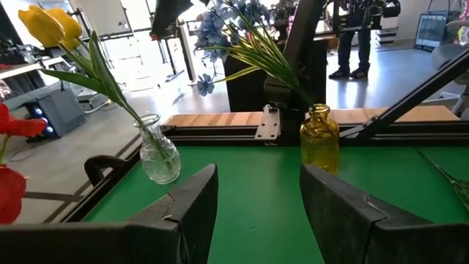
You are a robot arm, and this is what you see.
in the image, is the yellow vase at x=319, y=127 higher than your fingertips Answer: Yes.
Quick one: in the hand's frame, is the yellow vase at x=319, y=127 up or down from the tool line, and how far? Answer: The gripper should go 6.4 cm down.
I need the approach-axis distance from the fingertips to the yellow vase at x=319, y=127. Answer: The yellow vase at x=319, y=127 is 26.3 cm ahead.
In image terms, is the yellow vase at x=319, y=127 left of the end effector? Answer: no
